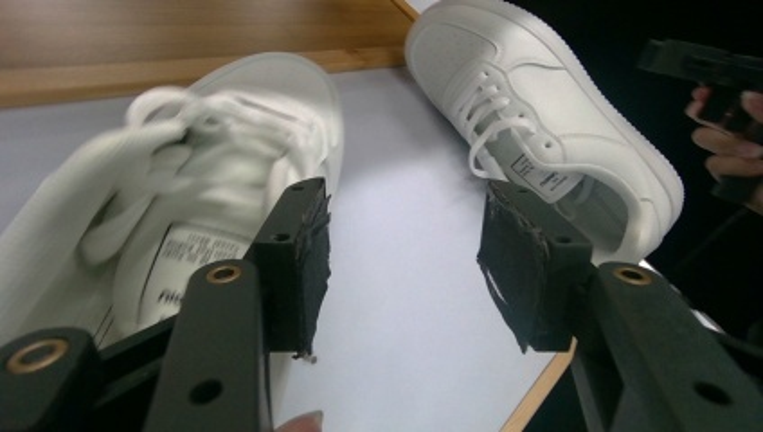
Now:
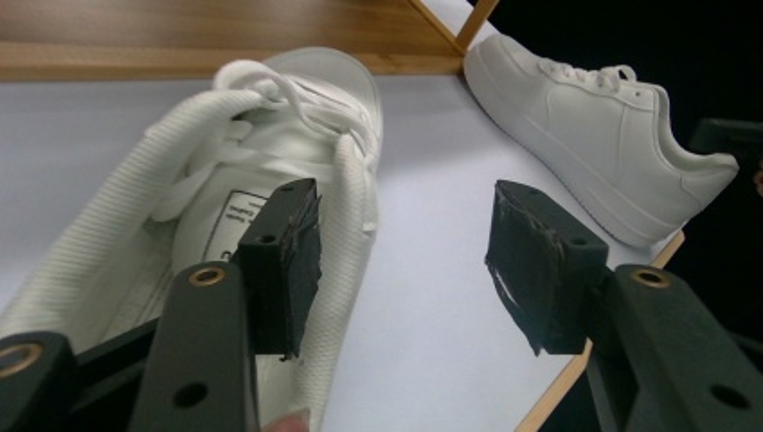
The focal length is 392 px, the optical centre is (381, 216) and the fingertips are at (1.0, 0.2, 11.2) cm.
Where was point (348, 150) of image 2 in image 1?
[280, 175]
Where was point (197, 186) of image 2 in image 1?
[134, 220]
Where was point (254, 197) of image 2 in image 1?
[196, 228]
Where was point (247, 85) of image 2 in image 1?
[167, 115]
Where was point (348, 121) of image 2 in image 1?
[287, 140]
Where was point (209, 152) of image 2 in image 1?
[134, 188]
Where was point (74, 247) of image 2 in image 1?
out of view
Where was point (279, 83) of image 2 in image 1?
[206, 109]
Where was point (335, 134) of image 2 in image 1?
[278, 153]
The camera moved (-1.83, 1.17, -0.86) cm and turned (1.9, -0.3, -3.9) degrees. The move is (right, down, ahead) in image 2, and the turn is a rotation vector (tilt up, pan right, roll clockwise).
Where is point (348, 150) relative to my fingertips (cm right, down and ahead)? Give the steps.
Same point in image 1: (280, 175)
Lens distortion: small
Without the rotation = (280, 175) rotated by (-1.9, 0.3, 3.9) degrees = (285, 181)
Disparity in x = 285 - 348 = -63 px
Pixels from centre = 285 - 381 = -96 px
Depth = (focal length × move right - pixels from centre × move ahead) / disparity = (392 × (-1.83) - (-96) × (-0.86)) / (-63) = (-717.36 - 82.56) / (-63) = -799.92 / (-63) = 12.7 cm
Right of the camera = (x - centre x) × depth / focal length = (348 - 381) × 12.7 / 392 = -1.1 cm
Down from the camera = (y - centre y) × depth / focal length = (150 - 216) × 12.7 / 392 = -2.1 cm
Offset = (right, down, depth) - fingertips = (-1.1, -2.1, 12.7) - (1.0, 0.2, 11.2) = (-2.1, -2.3, 1.5) cm
Is that point where the fingertips would close? no
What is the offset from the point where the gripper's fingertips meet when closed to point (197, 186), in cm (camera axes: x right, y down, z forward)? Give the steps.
Same point in image 1: (134, 220)
Lens distortion: small
Without the rotation = (134, 220) rotated by (-1.9, 0.3, 3.9) degrees = (137, 216)
Disparity in x = 137 - 197 = -60 px
Pixels from centre = 137 - 381 = -244 px
Depth = (focal length × move right - pixels from centre × move ahead) / disparity = (392 × (-1.83) - (-244) × (-0.86)) / (-60) = (-717.36 - 209.84) / (-60) = -927.2 / (-60) = 15.5 cm
Right of the camera = (x - centre x) × depth / focal length = (197 - 381) × 15.5 / 392 = -7.3 cm
Down from the camera = (y - centre y) × depth / focal length = (186 - 216) × 15.5 / 392 = -1.2 cm
Offset = (right, down, depth) - fingertips = (-7.3, -1.2, 15.5) - (1.0, 0.2, 11.2) = (-8.3, -1.4, 4.3) cm
Is that point where the fingertips would close? no
